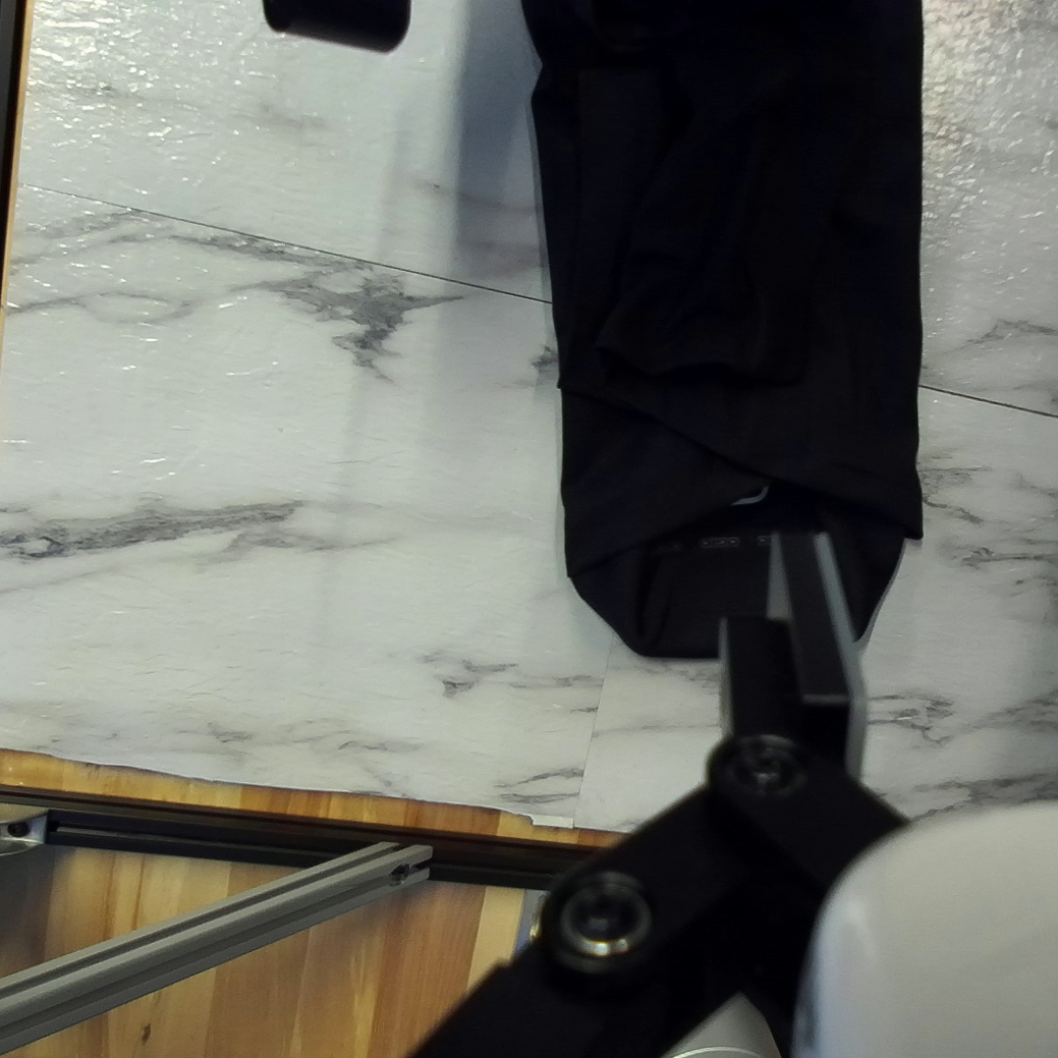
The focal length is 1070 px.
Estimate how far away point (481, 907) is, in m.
0.606
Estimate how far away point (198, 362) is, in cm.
50.6
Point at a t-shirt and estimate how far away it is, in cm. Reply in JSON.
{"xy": [741, 246], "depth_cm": 50.0}
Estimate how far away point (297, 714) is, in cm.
55.4
